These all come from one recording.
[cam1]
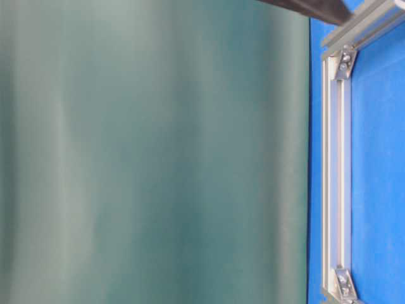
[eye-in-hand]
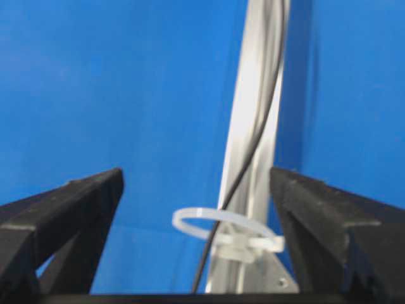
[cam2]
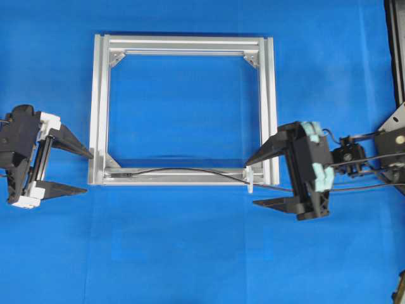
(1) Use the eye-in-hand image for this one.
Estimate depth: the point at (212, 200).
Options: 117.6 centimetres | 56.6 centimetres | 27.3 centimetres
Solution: 27.3 centimetres
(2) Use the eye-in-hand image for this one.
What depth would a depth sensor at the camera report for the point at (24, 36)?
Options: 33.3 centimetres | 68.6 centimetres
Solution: 33.3 centimetres
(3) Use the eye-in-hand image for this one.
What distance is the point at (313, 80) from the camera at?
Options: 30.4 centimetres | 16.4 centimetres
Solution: 30.4 centimetres
